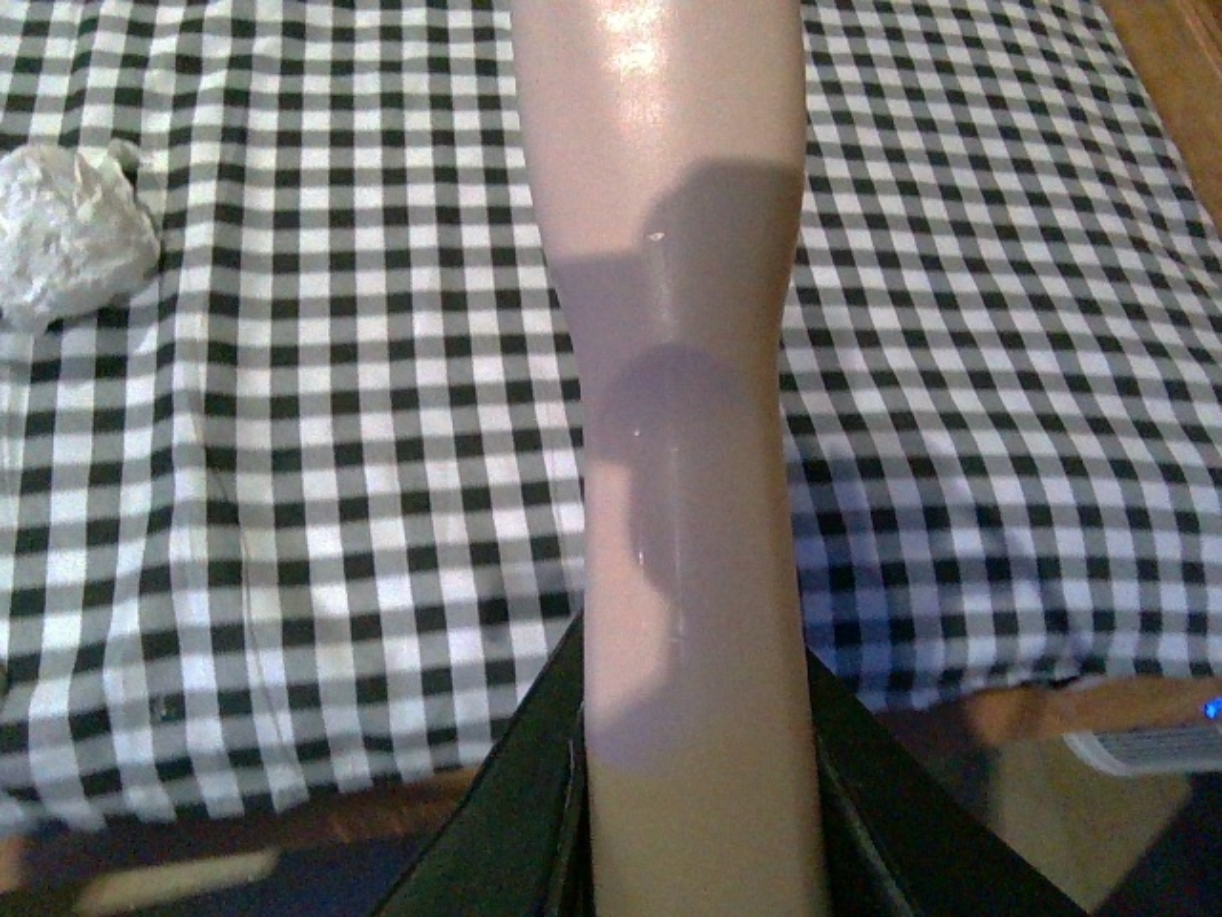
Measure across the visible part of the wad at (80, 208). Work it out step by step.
Real size ≈ 5.8 cm
Edge pixels: (80, 148), (80, 314)
Apparent size = 314 − 148 = 166 px
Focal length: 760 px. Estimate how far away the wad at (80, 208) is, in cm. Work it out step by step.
Distance = focal length × real size ÷ apparent size = 760 × 5.8 ÷ 166 = 26.6 cm
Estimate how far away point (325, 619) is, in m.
0.247
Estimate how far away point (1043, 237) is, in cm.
35.0
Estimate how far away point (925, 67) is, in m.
0.380
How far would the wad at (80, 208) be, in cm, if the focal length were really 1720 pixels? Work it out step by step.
Distance = focal length × real size ÷ apparent size = 1720 × 5.8 ÷ 166 = 60.1 cm
